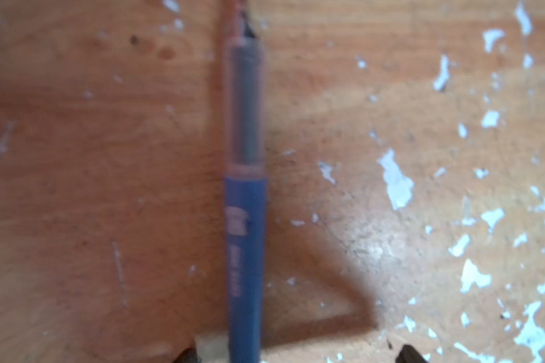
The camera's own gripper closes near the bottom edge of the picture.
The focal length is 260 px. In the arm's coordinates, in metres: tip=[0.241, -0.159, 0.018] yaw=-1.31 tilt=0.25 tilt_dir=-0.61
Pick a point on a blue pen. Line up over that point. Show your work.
Blue pen: pixel (245, 249)
Going straight down, the gripper lands at: (287, 344)
Offset right in the image ≈ -0.014 m
Offset up in the image ≈ 0.041 m
Image right, in the arm's axes = (cos(yaw), sin(yaw)) = (cos(-1.31), sin(-1.31)) = (0.258, -0.966)
Image up, in the arm's axes = (-sin(yaw), cos(yaw)) = (0.966, 0.258)
Move = offset right * image right + offset up * image up = -0.014 * (0.258, -0.966) + 0.041 * (0.966, 0.258) = (0.036, 0.024) m
New position = tip + move = (0.241, -0.159) + (0.036, 0.024) = (0.277, -0.135) m
Distance to move = sqrt(0.036^2 + 0.024^2) = 0.043 m
Lined up to begin with (within 0.02 m)? 0.043 >= 0.02, so no
